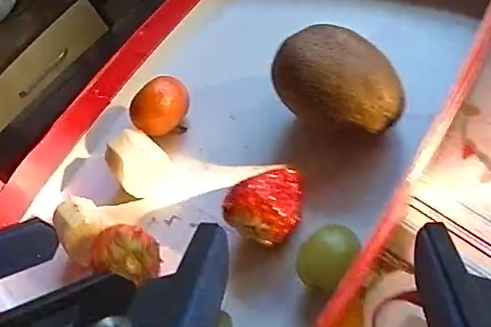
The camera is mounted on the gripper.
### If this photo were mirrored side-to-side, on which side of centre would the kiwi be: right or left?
left

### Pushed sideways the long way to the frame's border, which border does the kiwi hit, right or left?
left

